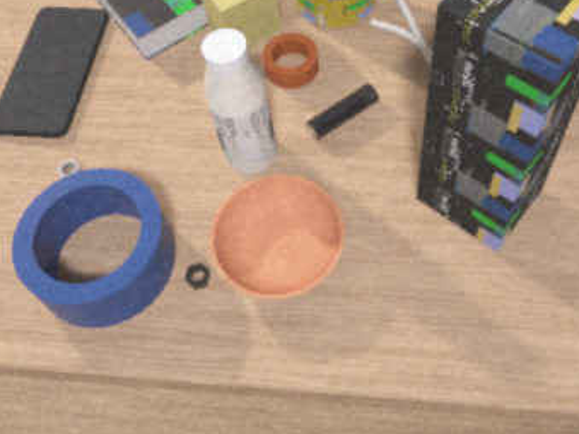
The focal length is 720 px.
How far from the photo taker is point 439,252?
0.538m

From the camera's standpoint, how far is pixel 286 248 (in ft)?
1.795

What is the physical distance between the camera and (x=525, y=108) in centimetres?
38.1

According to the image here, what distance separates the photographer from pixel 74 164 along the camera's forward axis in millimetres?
594

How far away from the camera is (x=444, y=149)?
472 mm

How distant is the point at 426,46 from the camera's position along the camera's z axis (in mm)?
617

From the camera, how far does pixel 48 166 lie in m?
0.605
